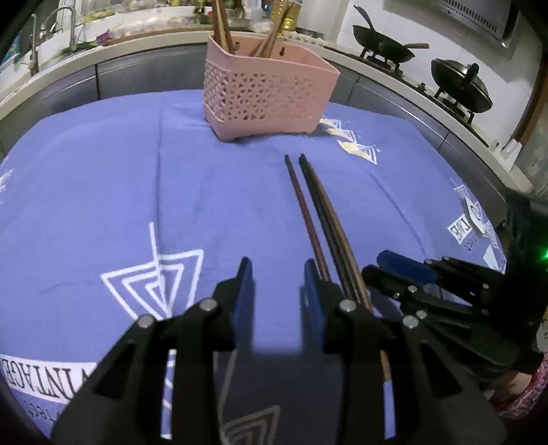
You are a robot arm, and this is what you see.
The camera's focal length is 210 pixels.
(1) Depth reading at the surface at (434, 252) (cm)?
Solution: Roughly 21 cm
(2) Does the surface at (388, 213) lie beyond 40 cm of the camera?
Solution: No
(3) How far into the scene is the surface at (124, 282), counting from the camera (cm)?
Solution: Roughly 11 cm
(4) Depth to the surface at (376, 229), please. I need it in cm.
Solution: Roughly 21 cm
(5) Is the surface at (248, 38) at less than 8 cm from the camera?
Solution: No
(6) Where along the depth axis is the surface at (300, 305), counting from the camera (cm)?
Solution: Roughly 14 cm
